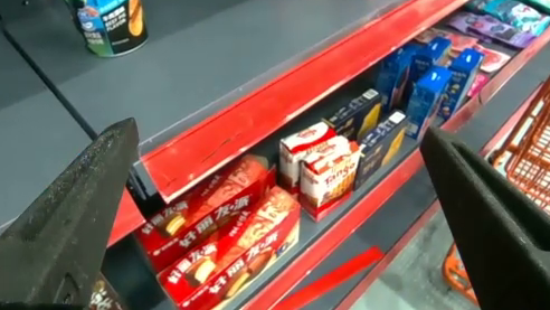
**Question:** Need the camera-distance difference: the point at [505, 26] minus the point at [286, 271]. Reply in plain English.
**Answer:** It's 46.8cm deeper.

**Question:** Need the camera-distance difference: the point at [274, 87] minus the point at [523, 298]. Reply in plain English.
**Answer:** It's 24.3cm deeper.

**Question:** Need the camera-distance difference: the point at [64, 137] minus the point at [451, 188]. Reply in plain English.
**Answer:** It's 15.0cm deeper.

